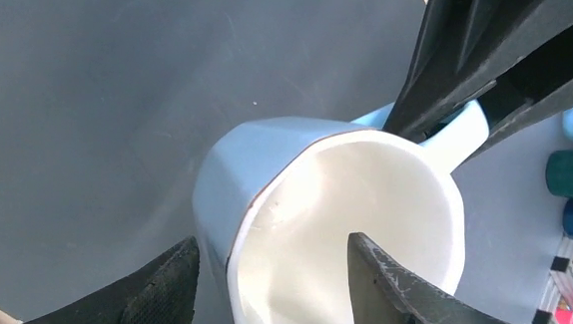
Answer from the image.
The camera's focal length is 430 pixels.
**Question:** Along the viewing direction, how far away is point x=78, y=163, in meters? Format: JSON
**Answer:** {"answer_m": 0.249}

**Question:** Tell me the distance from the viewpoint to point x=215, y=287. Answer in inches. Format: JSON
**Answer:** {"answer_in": 11.9}

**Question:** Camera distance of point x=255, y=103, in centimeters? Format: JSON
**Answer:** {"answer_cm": 32.4}

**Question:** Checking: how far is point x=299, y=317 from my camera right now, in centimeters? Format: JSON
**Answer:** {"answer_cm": 15.2}

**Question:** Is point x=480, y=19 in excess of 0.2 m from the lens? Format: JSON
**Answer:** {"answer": false}

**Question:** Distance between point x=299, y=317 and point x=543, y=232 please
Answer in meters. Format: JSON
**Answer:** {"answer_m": 0.693}

